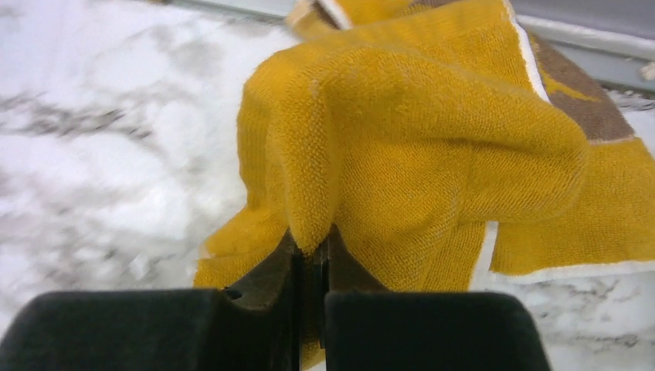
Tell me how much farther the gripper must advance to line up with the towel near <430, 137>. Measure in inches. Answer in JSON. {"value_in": 0.7}
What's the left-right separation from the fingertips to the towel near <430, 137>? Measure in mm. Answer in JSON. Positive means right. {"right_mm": 47}
